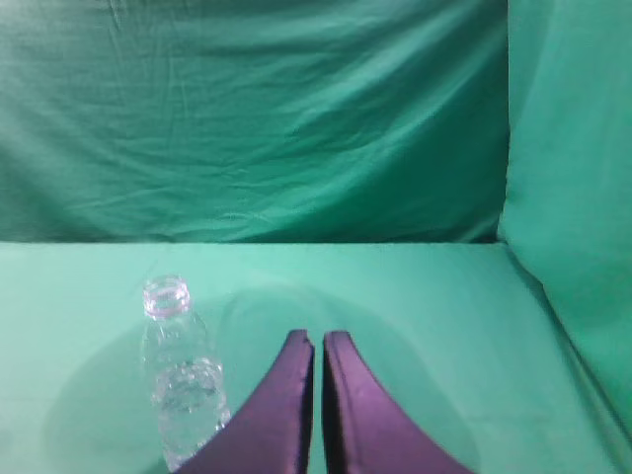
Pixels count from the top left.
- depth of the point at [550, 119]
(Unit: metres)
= 0.533
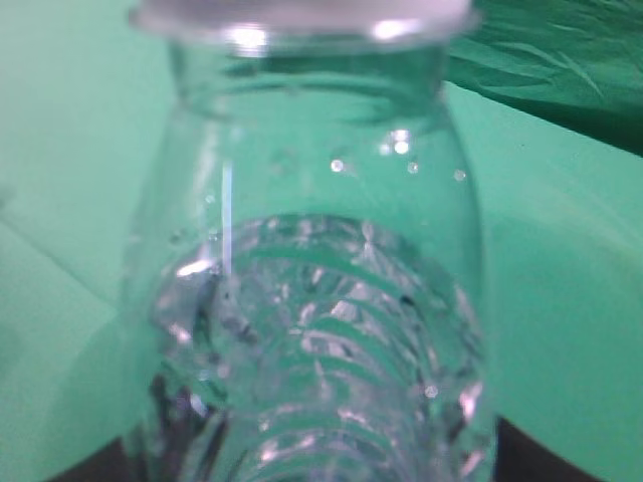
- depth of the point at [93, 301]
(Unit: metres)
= 0.256
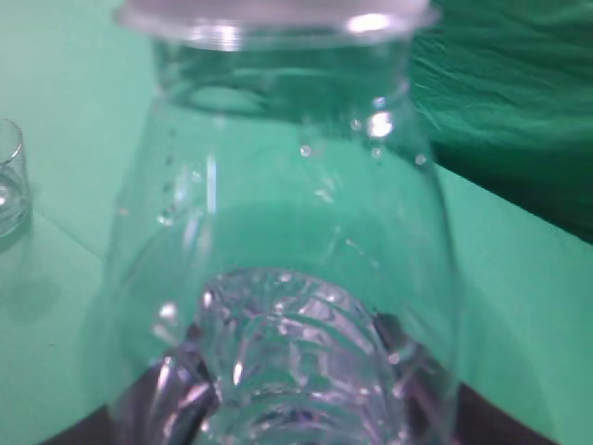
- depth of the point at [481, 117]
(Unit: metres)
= 0.539
